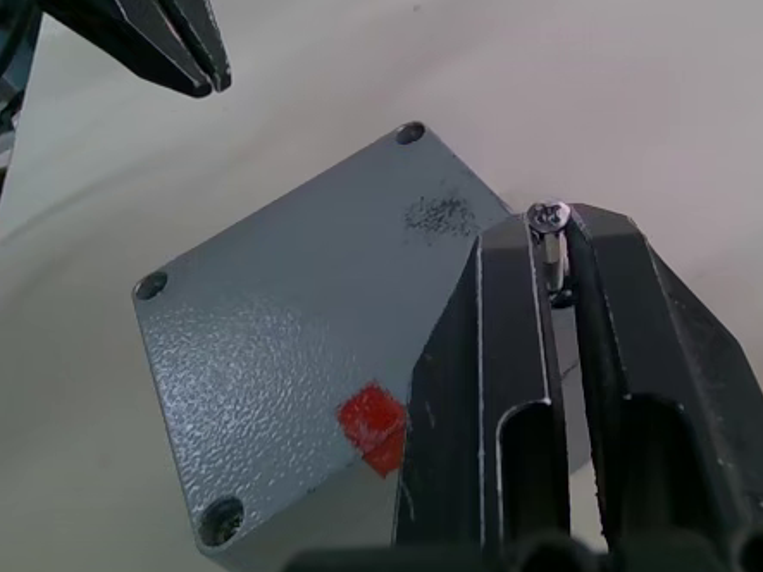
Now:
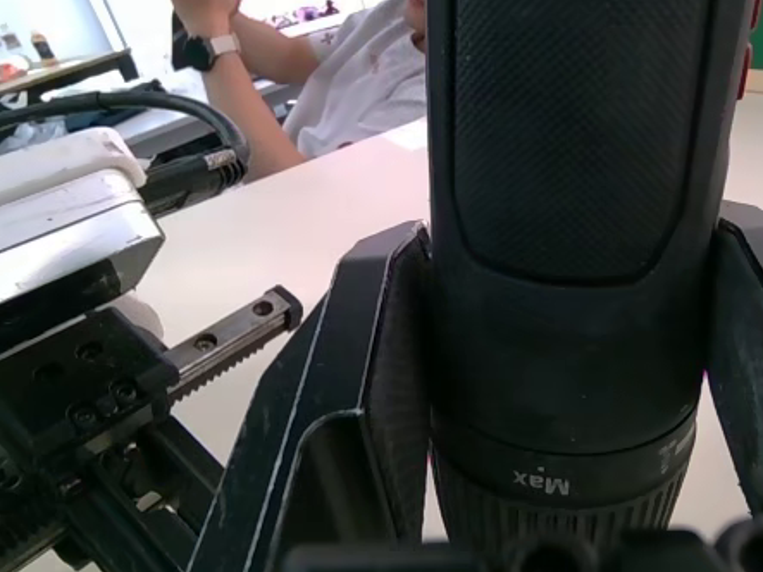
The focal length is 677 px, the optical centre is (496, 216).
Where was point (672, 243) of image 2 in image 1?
moved
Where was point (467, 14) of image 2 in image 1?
moved
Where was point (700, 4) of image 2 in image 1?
moved
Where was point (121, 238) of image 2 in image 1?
out of view
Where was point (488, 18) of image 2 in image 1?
moved
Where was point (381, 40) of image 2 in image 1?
out of view
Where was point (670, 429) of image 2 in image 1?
on the gripper
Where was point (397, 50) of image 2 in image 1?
out of view
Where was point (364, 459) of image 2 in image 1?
on the gripper
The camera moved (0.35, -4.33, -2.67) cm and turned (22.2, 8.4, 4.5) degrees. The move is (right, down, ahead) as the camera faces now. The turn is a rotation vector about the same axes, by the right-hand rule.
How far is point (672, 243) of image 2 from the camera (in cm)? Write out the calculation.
In image 1: it moved, so can't triangulate
Depth by eye: about 7.4 cm
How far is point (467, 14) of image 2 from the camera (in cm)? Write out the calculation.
In image 1: it moved, so can't triangulate
Depth by eye: about 6.6 cm
